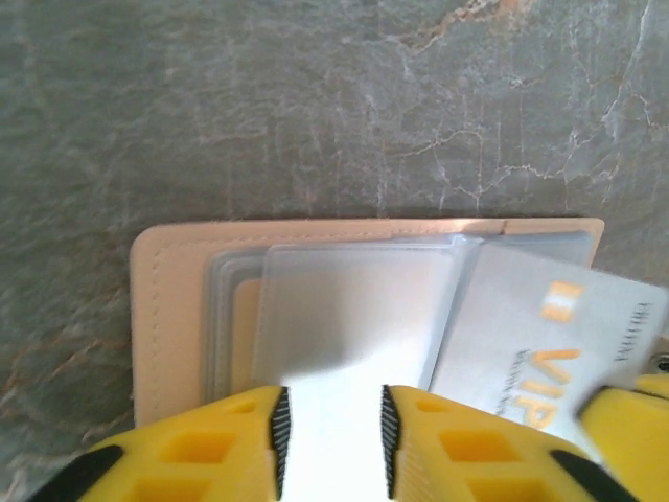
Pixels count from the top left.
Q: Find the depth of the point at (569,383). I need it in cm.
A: I'd estimate 11.6 centimeters.
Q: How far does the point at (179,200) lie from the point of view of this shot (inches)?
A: Its depth is about 3.0 inches.
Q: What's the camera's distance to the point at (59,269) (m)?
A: The point at (59,269) sits about 0.070 meters away.
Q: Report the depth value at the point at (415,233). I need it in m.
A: Roughly 0.106 meters from the viewpoint.
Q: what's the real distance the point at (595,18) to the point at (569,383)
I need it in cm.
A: Estimated: 10.6 centimeters.
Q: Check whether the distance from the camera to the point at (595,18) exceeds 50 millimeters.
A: Yep.
